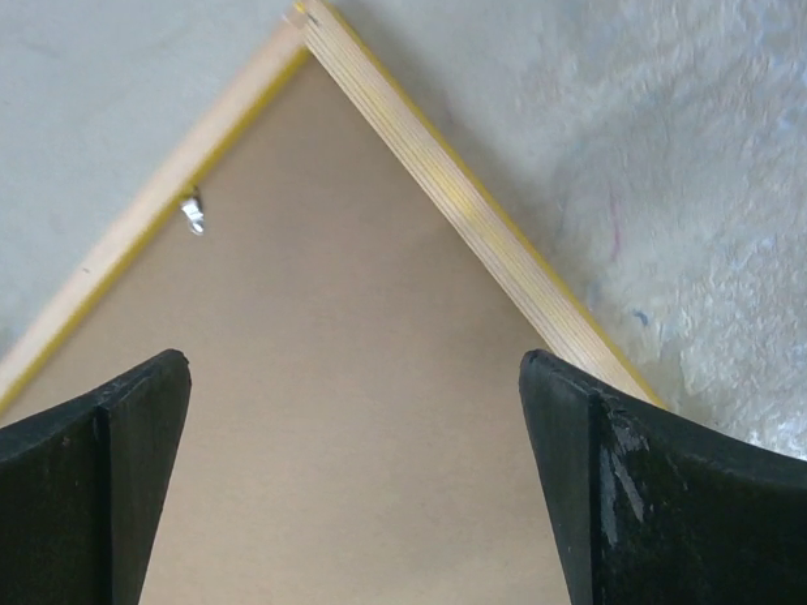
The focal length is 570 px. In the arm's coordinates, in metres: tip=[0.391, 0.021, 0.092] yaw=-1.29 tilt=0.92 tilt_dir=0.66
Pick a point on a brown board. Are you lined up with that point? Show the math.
Brown board: pixel (355, 500)
Where the gripper would land if it went straight down: (446, 330)
Gap right in the image ≈ -0.039 m
Gap up in the image ≈ -0.075 m
Image right, in the arm's axes = (cos(yaw), sin(yaw)) = (cos(-1.29), sin(-1.29)) = (0.277, -0.961)
Image up, in the arm's axes = (-sin(yaw), cos(yaw)) = (0.961, 0.277)
Move = gap right × image right + gap up × image up = -0.039 × (0.277, -0.961) + (-0.075) × (0.961, 0.277) = (-0.083, 0.017) m
Goal = tip + move = (0.391, 0.021) + (-0.083, 0.017) = (0.308, 0.038) m
Distance to move = √((-0.083)² + 0.017²) = 0.085 m
Lined up (within 0.02 m)? 0.085 ≥ 0.02, so no
